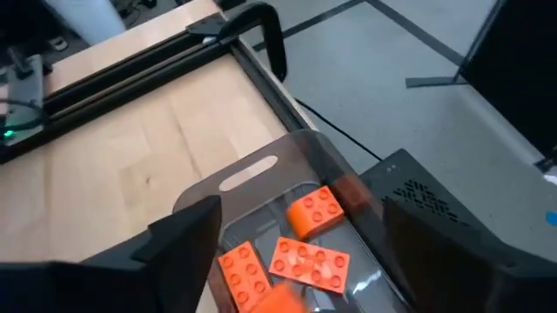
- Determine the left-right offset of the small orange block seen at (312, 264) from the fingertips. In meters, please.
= 0.015 right
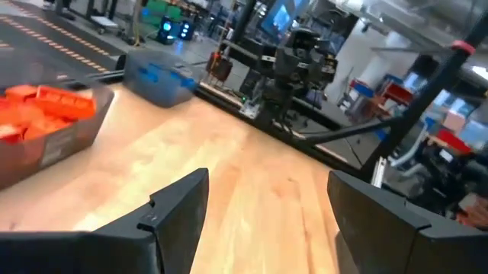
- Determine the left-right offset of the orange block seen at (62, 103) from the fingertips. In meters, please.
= 0.257 left
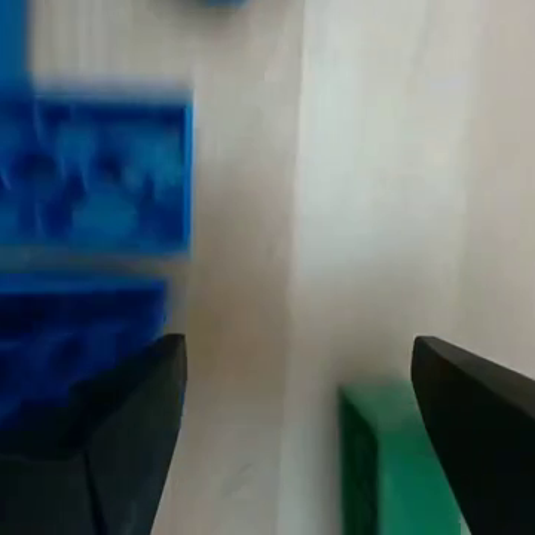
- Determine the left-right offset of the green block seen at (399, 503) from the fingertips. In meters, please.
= 0.017 right
